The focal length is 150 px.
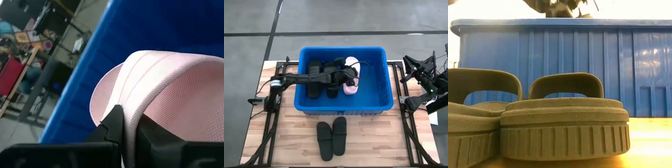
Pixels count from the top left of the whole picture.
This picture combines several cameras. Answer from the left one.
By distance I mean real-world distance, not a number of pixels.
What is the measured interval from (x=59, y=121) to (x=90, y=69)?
0.096 m

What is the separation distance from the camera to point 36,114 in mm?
2836

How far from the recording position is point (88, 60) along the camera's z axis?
0.805 feet

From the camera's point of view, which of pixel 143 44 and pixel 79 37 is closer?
pixel 143 44

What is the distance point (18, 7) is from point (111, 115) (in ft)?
10.889

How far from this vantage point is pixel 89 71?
249 mm

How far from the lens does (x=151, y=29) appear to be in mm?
294

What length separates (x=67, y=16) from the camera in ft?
9.882

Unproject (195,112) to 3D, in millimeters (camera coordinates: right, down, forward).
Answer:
(68, 23, 123)

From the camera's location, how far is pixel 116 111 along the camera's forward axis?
0.303 feet

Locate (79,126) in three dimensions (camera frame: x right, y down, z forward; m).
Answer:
(-0.054, 0.071, 0.248)

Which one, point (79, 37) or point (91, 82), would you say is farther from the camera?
point (79, 37)

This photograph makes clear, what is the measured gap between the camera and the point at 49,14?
278.7 cm

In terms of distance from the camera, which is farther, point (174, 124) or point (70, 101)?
point (70, 101)

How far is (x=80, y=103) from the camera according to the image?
246 mm

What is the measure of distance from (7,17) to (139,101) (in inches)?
128.62

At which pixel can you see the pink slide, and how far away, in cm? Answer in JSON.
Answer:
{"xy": [133, 122], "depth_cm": 7.9}
